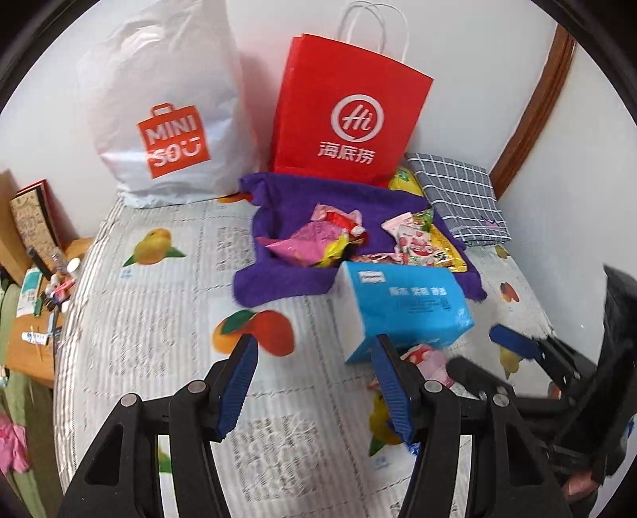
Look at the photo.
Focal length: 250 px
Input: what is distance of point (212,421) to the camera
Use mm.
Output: around 62 millimetres
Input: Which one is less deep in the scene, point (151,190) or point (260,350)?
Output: point (260,350)
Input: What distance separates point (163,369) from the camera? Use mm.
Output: around 188 millimetres
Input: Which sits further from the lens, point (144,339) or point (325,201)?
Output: point (325,201)
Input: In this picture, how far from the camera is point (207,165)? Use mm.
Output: around 292 millimetres
